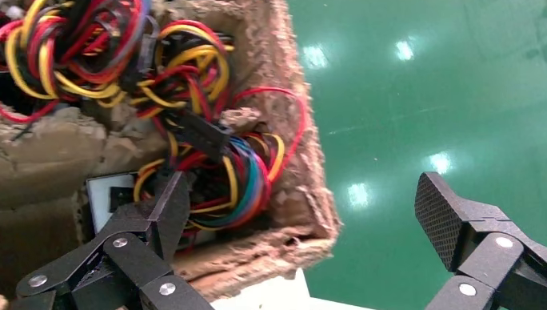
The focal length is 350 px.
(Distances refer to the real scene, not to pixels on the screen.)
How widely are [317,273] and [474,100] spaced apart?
4.617ft

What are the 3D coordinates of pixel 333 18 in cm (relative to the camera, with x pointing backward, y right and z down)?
(-154.7, 26.4, -60.2)

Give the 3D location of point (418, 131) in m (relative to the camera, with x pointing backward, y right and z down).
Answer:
(-1.646, 0.690, -0.110)

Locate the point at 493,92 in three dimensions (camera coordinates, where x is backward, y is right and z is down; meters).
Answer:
(-2.073, 1.328, -0.376)

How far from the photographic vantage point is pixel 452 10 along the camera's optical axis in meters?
2.039

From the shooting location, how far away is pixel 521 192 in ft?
6.441

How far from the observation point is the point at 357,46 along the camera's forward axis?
1.578 meters

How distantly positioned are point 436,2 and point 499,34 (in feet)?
2.171

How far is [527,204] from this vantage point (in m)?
1.971

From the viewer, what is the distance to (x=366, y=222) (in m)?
1.380

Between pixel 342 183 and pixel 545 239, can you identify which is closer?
pixel 342 183

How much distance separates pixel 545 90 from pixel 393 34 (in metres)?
1.566

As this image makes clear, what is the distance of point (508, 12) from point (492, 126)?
1.049 metres

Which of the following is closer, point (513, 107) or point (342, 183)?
point (342, 183)

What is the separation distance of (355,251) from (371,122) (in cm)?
55.9

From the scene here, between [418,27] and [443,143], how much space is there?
2.078 feet

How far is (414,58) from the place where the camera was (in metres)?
1.760

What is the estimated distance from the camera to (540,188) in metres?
2.083

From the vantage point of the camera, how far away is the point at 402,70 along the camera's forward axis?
169.3 centimetres

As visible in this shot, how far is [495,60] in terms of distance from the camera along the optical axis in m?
2.170
